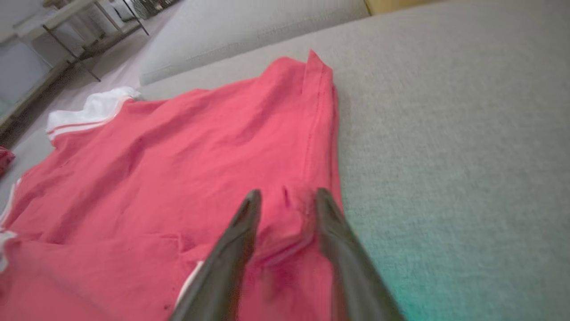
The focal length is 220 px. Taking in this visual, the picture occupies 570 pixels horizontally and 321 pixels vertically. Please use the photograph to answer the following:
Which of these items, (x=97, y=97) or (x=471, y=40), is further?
(x=97, y=97)

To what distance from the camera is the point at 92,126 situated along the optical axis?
269mm

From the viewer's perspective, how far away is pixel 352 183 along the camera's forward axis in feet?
0.455

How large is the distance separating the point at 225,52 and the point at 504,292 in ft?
1.740

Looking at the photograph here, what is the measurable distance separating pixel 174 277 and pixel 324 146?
0.121 meters

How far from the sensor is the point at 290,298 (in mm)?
108

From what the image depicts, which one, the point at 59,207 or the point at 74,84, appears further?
the point at 74,84

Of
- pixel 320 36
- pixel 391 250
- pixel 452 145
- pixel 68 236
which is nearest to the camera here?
pixel 391 250

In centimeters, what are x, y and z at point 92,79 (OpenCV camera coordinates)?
(-162.3, -83.6, 177.7)

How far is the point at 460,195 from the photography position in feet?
0.389

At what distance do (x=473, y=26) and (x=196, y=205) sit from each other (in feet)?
0.968

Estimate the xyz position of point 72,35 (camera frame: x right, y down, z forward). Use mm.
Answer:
(-2128, -1425, 2057)

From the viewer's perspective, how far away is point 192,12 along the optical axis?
22.41 inches

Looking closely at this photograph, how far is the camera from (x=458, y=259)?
0.343 ft

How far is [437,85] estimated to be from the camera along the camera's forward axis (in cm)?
16.4

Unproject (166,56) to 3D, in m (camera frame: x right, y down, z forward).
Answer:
(-0.271, -0.278, 0.493)

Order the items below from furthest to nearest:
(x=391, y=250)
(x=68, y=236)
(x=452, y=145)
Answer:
(x=68, y=236), (x=452, y=145), (x=391, y=250)

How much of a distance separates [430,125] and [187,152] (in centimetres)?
18.9

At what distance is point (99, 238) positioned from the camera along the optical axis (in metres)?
0.168

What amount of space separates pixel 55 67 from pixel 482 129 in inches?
115.78

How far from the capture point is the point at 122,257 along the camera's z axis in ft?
0.465

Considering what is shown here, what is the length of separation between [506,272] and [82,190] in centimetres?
30.7
